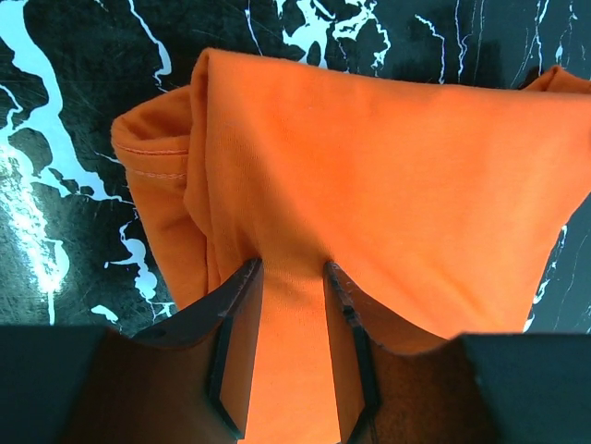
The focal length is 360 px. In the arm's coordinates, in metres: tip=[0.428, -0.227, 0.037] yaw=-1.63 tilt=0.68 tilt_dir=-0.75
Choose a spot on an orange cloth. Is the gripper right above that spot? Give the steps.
Orange cloth: at (440, 191)
Going straight down, the gripper lands at: (292, 272)
Error right in the image ~ 0.070 m
Error up in the image ~ 0.028 m
Image right, in the arm's axes = (cos(yaw), sin(yaw)) = (cos(-1.63), sin(-1.63)) = (-0.059, -0.998)
Image up, in the arm's axes = (-sin(yaw), cos(yaw)) = (0.998, -0.059)
Move = error right * image right + error up * image up = 0.070 * (-0.059, -0.998) + 0.028 * (0.998, -0.059) = (0.024, -0.072) m
Goal = tip + move = (0.428, -0.227) + (0.024, -0.072) = (0.452, -0.299) m
Distance to move = sqrt(0.024**2 + (-0.072)**2) = 0.076 m
Lined up (within 0.02 m)? 0.076 >= 0.02, so no
